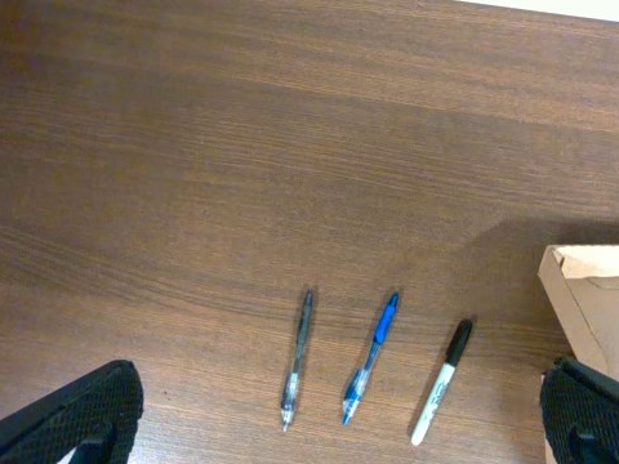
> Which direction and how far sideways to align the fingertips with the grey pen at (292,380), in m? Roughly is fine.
0.06 left
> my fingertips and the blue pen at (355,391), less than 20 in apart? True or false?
true
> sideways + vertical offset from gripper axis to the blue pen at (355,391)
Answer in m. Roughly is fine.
0.01 right, then 0.26 down
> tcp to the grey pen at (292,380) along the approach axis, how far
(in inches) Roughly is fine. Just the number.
10
